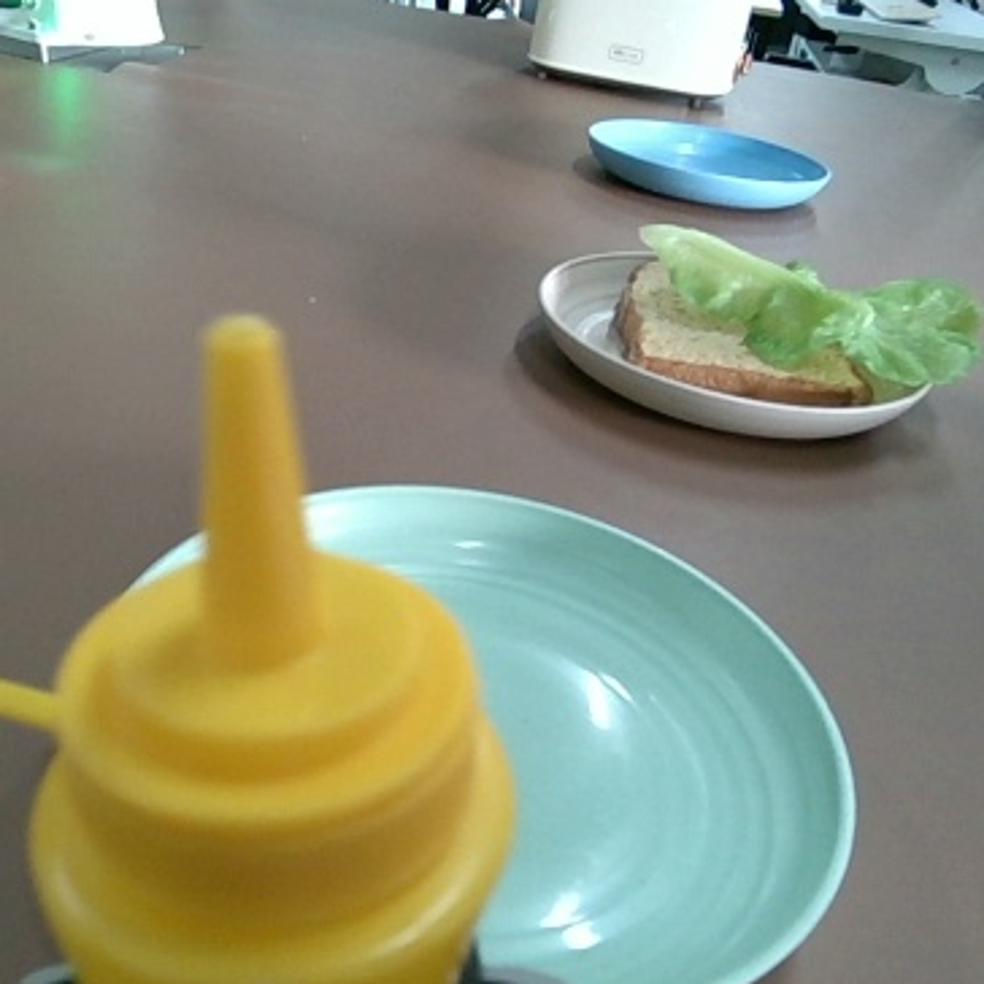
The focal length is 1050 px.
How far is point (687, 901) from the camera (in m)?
0.247
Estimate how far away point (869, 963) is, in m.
0.250
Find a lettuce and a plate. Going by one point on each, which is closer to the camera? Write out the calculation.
Lettuce: pixel (909, 333), depth ~ 49.9 cm
Plate: pixel (674, 747), depth ~ 29.5 cm
Depths: 29.5 < 49.9
Answer: plate
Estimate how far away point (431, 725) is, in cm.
8.2
